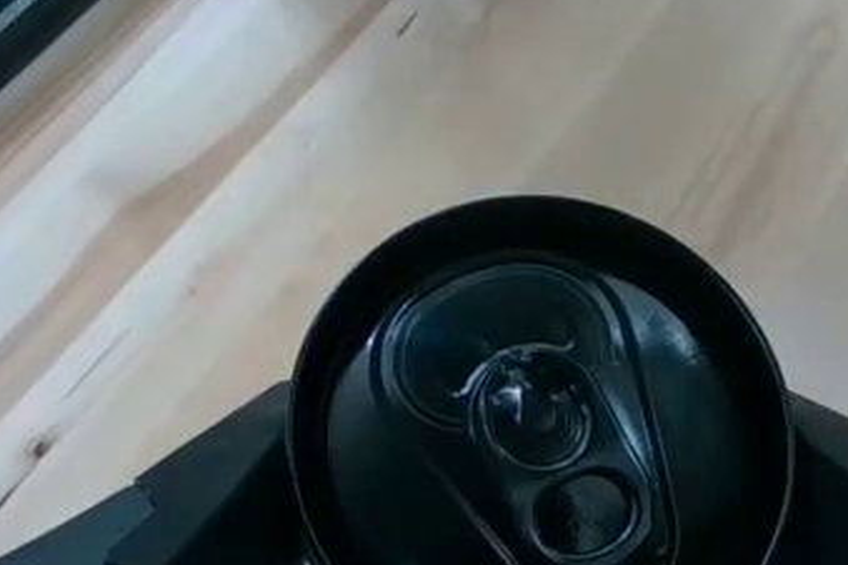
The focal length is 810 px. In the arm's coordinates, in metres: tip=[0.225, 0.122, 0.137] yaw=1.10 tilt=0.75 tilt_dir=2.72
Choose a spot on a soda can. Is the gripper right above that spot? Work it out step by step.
Soda can: at (534, 441)
Going straight down, the gripper lands at: (540, 422)
Gap right in the picture ≈ -0.001 m
Gap up in the picture ≈ -0.006 m
Picture right, in the arm's axes = (cos(yaw), sin(yaw)) = (cos(1.10), sin(1.10)) = (0.454, 0.891)
Picture up, in the arm's axes = (-sin(yaw), cos(yaw)) = (-0.891, 0.454)
Move = gap right · picture right + gap up · picture up = -0.001 · (0.454, 0.891) + (-0.006) · (-0.891, 0.454) = (0.005, -0.004) m
Target = tip + move = (0.225, 0.122) + (0.005, -0.004) = (0.230, 0.118) m
Distance to move = √(0.005² + (-0.004)²) = 0.006 m
Lined up (within 0.02 m)? 0.006 < 0.02, so yes
